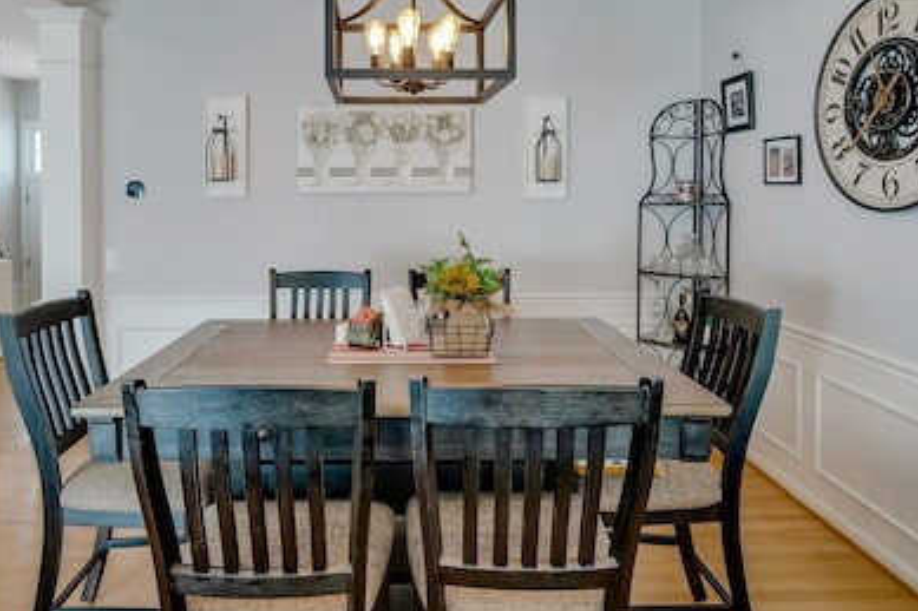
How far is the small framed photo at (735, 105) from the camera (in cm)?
351.0
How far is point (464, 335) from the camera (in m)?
2.148
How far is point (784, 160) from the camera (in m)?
3.131
